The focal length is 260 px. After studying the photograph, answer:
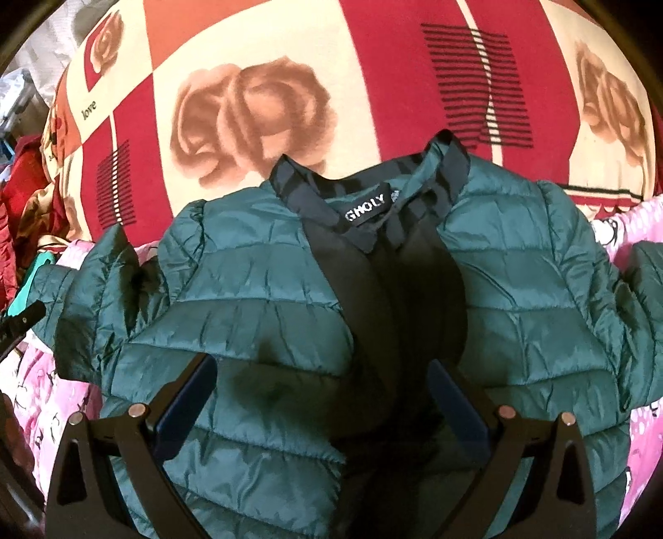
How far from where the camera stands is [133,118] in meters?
0.241

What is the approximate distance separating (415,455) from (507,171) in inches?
9.36

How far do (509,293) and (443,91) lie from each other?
0.190 meters

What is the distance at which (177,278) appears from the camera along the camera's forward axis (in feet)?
0.717

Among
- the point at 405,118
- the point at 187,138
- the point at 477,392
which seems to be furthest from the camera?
the point at 187,138

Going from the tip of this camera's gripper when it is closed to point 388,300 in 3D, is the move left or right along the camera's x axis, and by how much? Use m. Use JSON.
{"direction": "right", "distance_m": 0.042}

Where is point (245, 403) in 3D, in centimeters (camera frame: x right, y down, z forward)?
(-4.4, 7.1, 13.4)

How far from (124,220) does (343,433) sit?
0.421m

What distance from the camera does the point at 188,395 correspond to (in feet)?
0.259

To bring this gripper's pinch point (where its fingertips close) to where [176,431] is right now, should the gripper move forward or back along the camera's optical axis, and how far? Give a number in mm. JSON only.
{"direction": "back", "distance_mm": 63}

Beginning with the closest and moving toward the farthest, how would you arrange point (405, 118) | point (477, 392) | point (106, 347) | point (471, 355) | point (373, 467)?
point (477, 392), point (373, 467), point (471, 355), point (106, 347), point (405, 118)

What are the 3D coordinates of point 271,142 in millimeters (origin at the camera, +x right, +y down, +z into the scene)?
(-49, -142, 225)

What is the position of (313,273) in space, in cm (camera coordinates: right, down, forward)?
(-0.5, -0.7, 18.6)

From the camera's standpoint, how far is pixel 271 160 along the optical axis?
0.768ft

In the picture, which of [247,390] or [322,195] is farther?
[322,195]

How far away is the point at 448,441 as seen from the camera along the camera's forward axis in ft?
0.339

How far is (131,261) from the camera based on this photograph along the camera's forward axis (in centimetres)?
21.3

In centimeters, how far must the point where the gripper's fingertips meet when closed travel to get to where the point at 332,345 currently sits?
2.3

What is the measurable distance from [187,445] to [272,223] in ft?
0.612

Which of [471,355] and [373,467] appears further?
[471,355]

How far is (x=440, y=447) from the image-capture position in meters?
0.102

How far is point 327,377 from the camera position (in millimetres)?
139

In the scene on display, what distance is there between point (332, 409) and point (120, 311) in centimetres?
19.3

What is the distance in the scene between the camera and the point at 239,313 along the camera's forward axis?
176mm

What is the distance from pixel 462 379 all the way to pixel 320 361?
0.085m

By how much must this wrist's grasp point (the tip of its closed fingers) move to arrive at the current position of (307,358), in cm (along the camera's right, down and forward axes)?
(-0.9, 0.9, 1.8)

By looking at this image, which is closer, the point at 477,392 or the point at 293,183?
the point at 477,392
